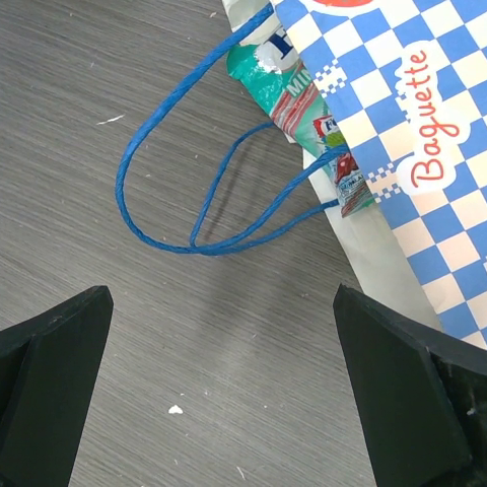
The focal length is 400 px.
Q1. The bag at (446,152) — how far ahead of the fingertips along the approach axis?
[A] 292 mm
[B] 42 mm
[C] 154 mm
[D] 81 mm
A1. B

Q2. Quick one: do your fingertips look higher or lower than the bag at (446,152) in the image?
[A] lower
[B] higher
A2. A

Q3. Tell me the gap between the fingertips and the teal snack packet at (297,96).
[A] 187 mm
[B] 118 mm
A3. A

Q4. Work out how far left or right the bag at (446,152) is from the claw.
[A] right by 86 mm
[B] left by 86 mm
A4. A

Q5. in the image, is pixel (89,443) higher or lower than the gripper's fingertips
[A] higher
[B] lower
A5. B

